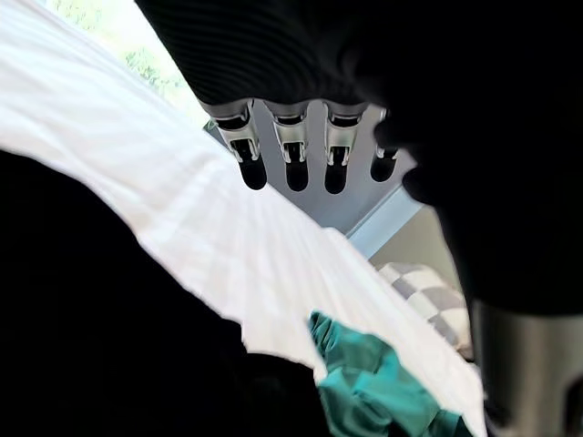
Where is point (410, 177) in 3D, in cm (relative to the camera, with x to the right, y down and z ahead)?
(3.3, -1.5, 8.2)

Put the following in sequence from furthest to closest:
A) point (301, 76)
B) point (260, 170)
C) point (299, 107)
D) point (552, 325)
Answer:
point (260, 170), point (299, 107), point (301, 76), point (552, 325)

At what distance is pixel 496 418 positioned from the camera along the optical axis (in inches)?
4.10

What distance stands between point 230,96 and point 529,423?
0.529 ft

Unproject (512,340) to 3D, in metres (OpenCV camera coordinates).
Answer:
(0.064, 0.034, 0.083)

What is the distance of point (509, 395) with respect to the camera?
3.65 inches

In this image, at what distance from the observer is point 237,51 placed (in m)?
0.090

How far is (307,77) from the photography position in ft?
0.319

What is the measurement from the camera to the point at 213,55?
93 mm

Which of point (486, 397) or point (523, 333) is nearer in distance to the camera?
point (523, 333)

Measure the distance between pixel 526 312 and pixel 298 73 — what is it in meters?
0.102

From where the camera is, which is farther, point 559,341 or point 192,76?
point 192,76

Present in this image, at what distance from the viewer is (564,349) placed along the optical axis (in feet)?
0.252

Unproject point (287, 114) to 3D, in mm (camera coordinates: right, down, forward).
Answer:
(-6, -57, 138)

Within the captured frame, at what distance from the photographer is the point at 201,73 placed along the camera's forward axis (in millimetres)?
101

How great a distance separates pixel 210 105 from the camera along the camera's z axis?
118 mm

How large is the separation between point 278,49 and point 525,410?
5.65 inches

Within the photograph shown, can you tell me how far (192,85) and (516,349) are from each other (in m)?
0.144

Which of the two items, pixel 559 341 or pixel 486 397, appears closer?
pixel 559 341

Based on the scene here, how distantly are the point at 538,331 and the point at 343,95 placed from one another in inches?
3.93

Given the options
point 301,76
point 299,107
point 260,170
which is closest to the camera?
point 301,76

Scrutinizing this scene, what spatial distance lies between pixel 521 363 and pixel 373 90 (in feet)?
0.305

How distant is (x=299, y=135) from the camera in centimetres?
16.8
